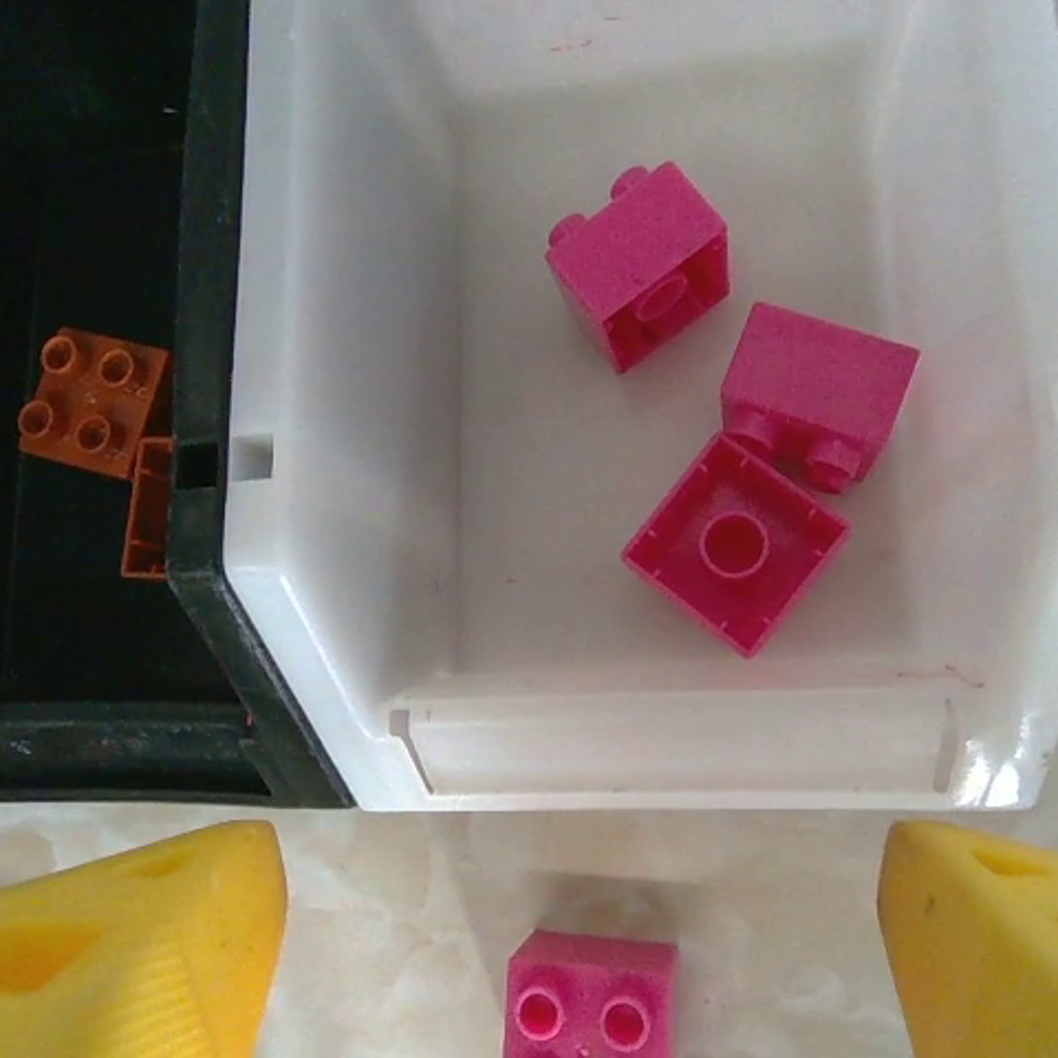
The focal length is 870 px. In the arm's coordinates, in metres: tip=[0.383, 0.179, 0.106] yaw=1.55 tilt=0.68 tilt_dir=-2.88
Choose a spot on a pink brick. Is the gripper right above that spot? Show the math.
Pink brick: pixel (589, 997)
Going straight down, the gripper lands at: (656, 806)
Gap right in the image ≈ -0.016 m
Gap up in the image ≈ -0.036 m
Image right, in the arm's axes = (cos(yaw), sin(yaw)) = (cos(1.55), sin(1.55)) = (0.021, 1.000)
Image up, in the arm's axes = (-sin(yaw), cos(yaw)) = (-1.000, 0.021)
Move = gap right × image right + gap up × image up = -0.016 × (0.021, 1.000) + (-0.036) × (-1.000, 0.021) = (0.036, -0.017) m
Target = tip + move = (0.383, 0.179) + (0.036, -0.017) = (0.419, 0.162) m
Length of the move = √(0.036² + (-0.017)²) = 0.040 m
Lined up (within 0.02 m)? 0.040 ≥ 0.02, so no
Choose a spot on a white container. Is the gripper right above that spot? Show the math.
White container: pixel (448, 472)
Going straight down, the gripper lands at: (656, 806)
Gap right in the image ≈ -0.048 m
Gap up in the image ≈ 0.069 m
Image right, in the arm's axes = (cos(yaw), sin(yaw)) = (cos(1.55), sin(1.55)) = (0.021, 1.000)
Image up, in the arm's axes = (-sin(yaw), cos(yaw)) = (-1.000, 0.021)
Move = gap right × image right + gap up × image up = -0.048 × (0.021, 1.000) + 0.069 × (-1.000, 0.021) = (-0.070, -0.047) m
Target = tip + move = (0.383, 0.179) + (-0.070, -0.047) = (0.313, 0.132) m
Length of the move = √((-0.070)² + (-0.047)²) = 0.084 m
Lined up (within 0.02 m)? 0.084 ≥ 0.02, so no
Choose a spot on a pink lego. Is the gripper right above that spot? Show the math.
Pink lego: pixel (644, 265)
Going straight down, the gripper lands at: (656, 806)
Gap right in the image ≈ 0.000 m
Gap up in the image ≈ 0.101 m
Image right, in the arm's axes = (cos(yaw), sin(yaw)) = (cos(1.55), sin(1.55)) = (0.021, 1.000)
Image up, in the arm's axes = (-sin(yaw), cos(yaw)) = (-1.000, 0.021)
Move = gap right × image right + gap up × image up = 0.000 × (0.021, 1.000) + 0.101 × (-1.000, 0.021) = (-0.101, 0.002) m
Target = tip + move = (0.383, 0.179) + (-0.101, 0.002) = (0.282, 0.181) m
Length of the move = √((-0.101)² + 0.002²) = 0.101 m
Lined up (within 0.02 m)? 0.101 ≥ 0.02, so no
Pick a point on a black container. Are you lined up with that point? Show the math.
Black container: pixel (60, 137)
Going straight down, the gripper lands at: (656, 806)
Gap right in the image ≈ -0.155 m
Gap up in the image ≈ 0.166 m
Image right, in the arm's axes = (cos(yaw), sin(yaw)) = (cos(1.55), sin(1.55)) = (0.021, 1.000)
Image up, in the arm's axes = (-sin(yaw), cos(yaw)) = (-1.000, 0.021)
Move = gap right × image right + gap up × image up = -0.155 × (0.021, 1.000) + 0.166 × (-1.000, 0.021) = (-0.169, -0.152) m
Target = tip + move = (0.383, 0.179) + (-0.169, -0.152) = (0.214, 0.027) m
Length of the move = √((-0.169)² + (-0.152)²) = 0.227 m
Lined up (within 0.02 m)? 0.227 ≥ 0.02, so no
